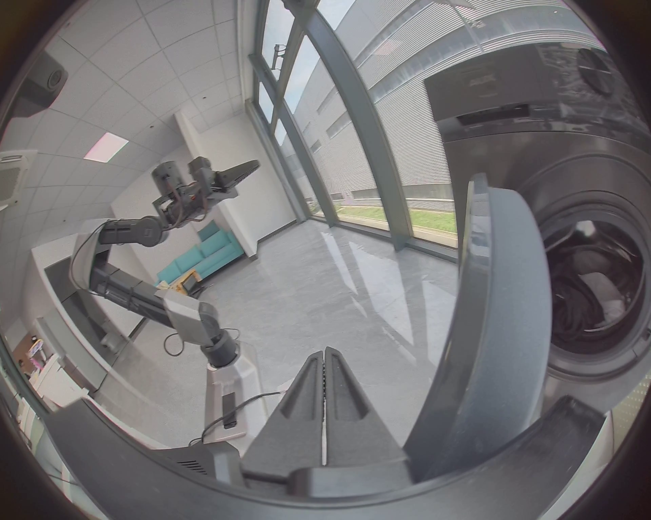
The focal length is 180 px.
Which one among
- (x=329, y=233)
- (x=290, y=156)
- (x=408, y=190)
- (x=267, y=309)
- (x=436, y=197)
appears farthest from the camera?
(x=290, y=156)

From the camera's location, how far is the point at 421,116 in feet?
2.30

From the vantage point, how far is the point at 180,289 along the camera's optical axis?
243.5cm

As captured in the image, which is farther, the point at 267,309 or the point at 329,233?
the point at 329,233

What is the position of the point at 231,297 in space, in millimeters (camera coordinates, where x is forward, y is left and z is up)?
(1995, 1147, -472)

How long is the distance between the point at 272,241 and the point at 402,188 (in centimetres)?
298.3

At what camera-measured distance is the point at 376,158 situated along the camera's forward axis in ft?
3.45

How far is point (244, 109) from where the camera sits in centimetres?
298.6

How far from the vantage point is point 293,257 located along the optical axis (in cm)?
226.7

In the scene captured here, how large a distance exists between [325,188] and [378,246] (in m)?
1.32

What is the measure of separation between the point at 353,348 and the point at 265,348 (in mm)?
589

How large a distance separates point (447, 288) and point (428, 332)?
0.30 meters

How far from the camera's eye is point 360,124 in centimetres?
94.8

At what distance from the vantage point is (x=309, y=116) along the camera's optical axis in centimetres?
168.2

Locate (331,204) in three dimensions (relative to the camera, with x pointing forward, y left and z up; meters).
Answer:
(2.504, -0.093, 0.799)

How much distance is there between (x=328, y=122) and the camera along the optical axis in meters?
1.46

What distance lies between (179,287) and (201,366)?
196.0 centimetres

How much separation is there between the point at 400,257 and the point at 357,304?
520 mm

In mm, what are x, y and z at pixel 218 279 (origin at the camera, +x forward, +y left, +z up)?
(3044, 2027, -376)

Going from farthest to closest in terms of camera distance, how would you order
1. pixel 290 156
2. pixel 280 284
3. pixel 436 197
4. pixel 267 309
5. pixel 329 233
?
1. pixel 290 156
2. pixel 329 233
3. pixel 280 284
4. pixel 267 309
5. pixel 436 197

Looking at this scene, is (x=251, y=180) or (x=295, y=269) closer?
(x=295, y=269)

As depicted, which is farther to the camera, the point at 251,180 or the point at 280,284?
the point at 251,180

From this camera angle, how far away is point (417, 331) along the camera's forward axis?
716mm
